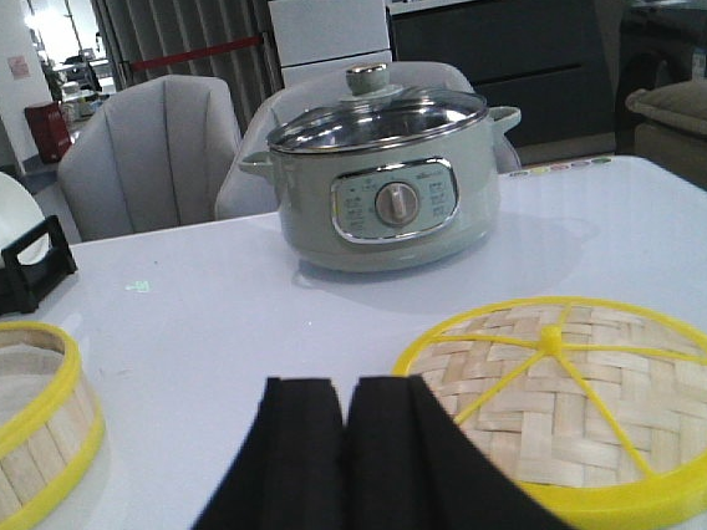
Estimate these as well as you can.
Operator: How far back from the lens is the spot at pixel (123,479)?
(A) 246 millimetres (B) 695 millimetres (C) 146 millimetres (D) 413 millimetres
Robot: D
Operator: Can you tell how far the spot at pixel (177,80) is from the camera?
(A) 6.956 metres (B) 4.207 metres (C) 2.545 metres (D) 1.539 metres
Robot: D
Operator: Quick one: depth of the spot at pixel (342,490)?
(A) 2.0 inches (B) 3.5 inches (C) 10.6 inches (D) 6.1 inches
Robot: B
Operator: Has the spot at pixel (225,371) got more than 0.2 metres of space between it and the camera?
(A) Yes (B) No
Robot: A
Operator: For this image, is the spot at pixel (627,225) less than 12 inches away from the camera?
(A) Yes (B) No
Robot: B
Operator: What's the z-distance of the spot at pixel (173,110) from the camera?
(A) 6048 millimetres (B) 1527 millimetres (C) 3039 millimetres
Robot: B
